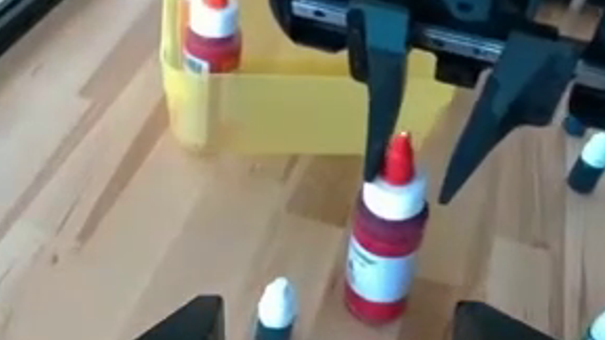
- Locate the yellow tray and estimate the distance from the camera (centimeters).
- (305, 105), 43 centimetres
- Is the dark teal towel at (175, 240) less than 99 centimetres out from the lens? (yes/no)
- dark teal towel not visible
